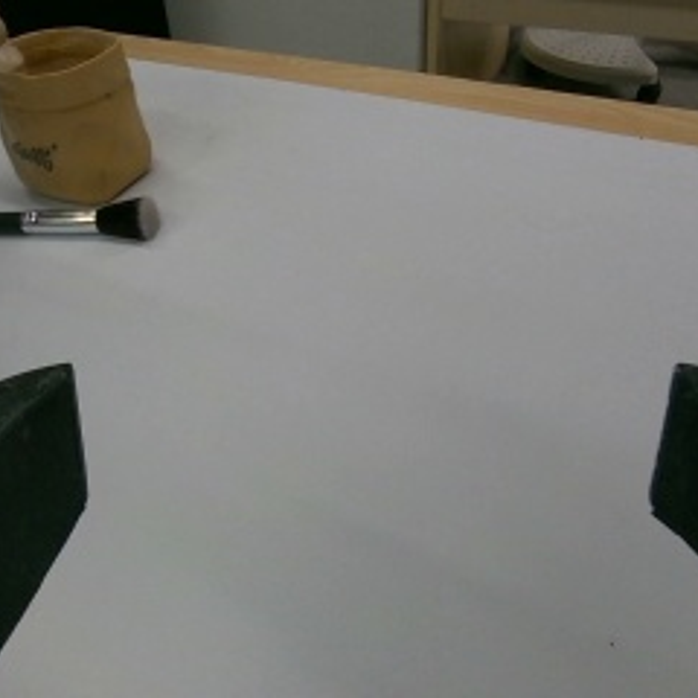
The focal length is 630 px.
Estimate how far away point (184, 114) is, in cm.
44.9
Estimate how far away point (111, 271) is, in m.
0.320
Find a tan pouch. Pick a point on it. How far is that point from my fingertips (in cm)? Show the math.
Where the fingertips would meet: pixel (360, 385), depth ≈ 11.2 cm
Tan pouch: pixel (74, 132), depth ≈ 33.6 cm
Ahead = object depth − fingertip depth = 33.6 − 11.2 = 22.4 cm
Right of the fingertips ≈ -13.5 cm
Down from the fingertips ≈ -12.2 cm
Total distance = √(ahead² + right² + down²) = √(22.4² + (-13.5)² + (-12.2)²) = 28.9 cm
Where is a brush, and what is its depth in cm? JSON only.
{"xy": [123, 219], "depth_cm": 33.0}
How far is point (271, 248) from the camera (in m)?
0.322
